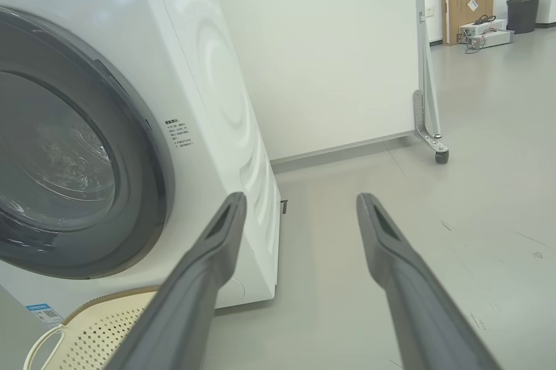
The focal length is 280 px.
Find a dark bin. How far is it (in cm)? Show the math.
Pixel: (524, 4)
Endpoints: (508, 14), (536, 14)
Size in pixels = 536 − 508 = 28 px
Actual size ≈ 22.6 cm
Depth = focal length × actual size / size in pixels = 280 × 22.6 / 28 = 226.0 cm
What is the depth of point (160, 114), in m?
0.408
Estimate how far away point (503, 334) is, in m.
0.453
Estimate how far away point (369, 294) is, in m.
0.591
